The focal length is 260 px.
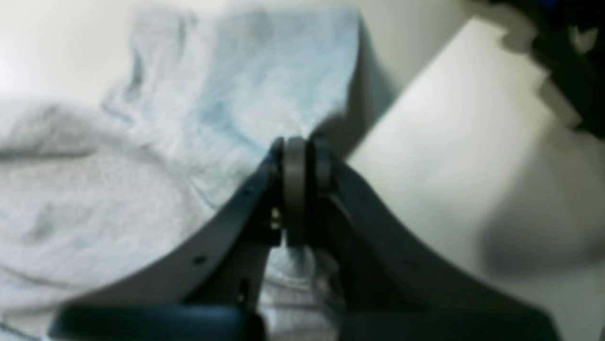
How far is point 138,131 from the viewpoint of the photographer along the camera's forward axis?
6.73 inches

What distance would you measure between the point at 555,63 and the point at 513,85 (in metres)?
0.029

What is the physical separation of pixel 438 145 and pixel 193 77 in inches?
7.03

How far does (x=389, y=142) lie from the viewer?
7.43 inches

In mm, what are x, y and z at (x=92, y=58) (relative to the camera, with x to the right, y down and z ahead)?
(-164, -88, 203)

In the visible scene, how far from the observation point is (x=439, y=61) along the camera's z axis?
7.77 inches

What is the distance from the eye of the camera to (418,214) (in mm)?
180

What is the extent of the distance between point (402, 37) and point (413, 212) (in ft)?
0.439

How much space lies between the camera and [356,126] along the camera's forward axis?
191 millimetres

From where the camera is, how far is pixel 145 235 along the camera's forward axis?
17.0 centimetres

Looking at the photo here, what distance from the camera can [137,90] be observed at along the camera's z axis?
17.9cm

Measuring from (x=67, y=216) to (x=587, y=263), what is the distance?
349mm

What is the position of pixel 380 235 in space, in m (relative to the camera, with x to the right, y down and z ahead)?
(0.020, 0.016, 0.066)

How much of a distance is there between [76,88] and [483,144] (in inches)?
12.12

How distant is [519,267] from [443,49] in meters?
0.164

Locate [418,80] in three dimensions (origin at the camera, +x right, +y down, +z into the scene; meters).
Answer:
(0.087, -0.068, 0.195)

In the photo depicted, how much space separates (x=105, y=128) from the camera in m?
0.172

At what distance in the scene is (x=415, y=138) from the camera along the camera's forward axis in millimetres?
188
